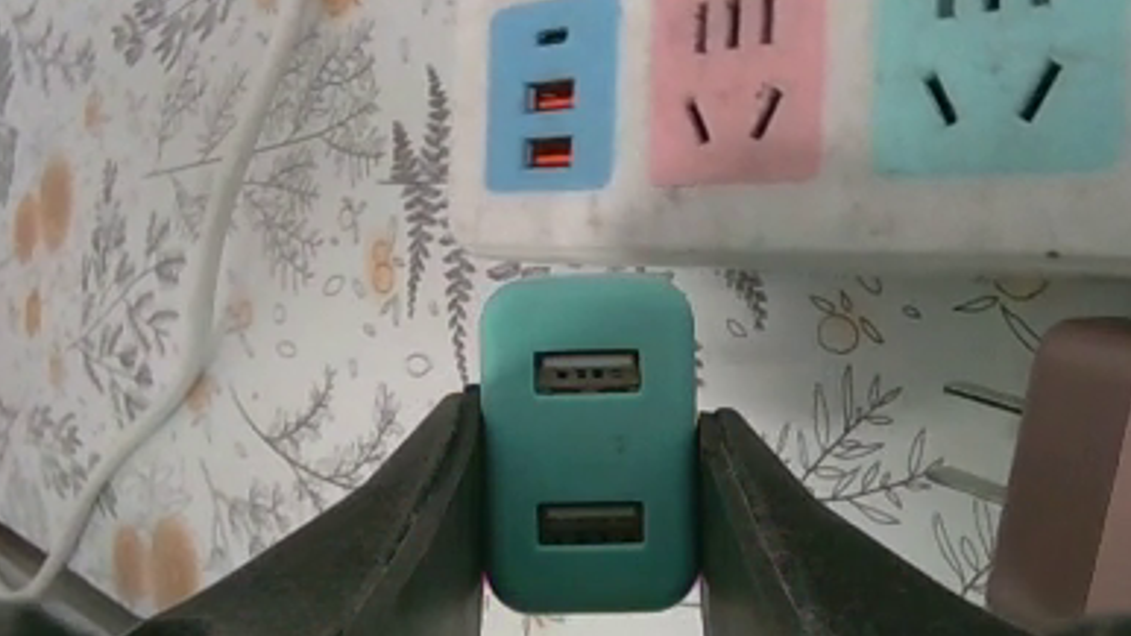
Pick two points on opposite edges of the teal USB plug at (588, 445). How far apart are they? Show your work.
Physical size ~ 4.0 cm
Edges: (585, 273), (592, 610)
Size in the image = sqrt((592 - 585)**2 + (610 - 273)**2) = 337 px
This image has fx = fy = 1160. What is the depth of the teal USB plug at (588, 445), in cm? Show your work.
Distance from the camera = focal length * physical size / size in the image = 1160 * 4.0 / 337 = 13.8 cm
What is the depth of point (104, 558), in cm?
43.7
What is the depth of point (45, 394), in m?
0.487
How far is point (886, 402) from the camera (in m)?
0.187
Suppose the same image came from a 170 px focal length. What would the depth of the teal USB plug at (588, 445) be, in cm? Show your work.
Distance from the camera = focal length * physical size / size in the image = 170 * 4.0 / 337 = 2.0 cm
